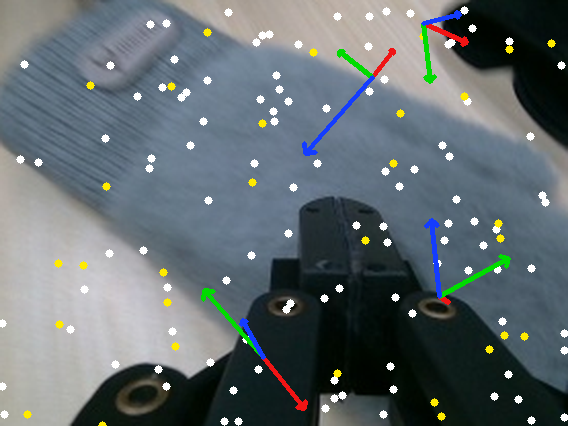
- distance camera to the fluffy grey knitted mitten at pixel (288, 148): 151 millimetres
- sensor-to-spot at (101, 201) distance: 130 millimetres
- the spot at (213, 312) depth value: 134 millimetres
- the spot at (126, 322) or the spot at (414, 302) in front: the spot at (414, 302)
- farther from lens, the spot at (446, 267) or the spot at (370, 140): the spot at (370, 140)
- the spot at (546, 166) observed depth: 148 millimetres
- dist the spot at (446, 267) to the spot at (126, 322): 99 millimetres
